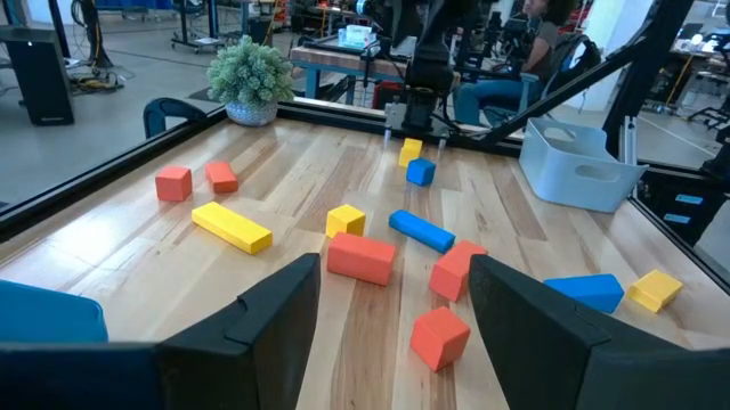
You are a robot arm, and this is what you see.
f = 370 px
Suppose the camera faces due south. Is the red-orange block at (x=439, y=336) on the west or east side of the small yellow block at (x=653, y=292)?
east
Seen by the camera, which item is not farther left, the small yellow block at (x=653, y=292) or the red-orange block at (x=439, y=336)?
the small yellow block
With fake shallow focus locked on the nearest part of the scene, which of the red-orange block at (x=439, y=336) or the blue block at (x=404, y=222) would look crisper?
the red-orange block
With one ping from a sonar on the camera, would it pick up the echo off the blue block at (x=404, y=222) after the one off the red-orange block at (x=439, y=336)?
yes
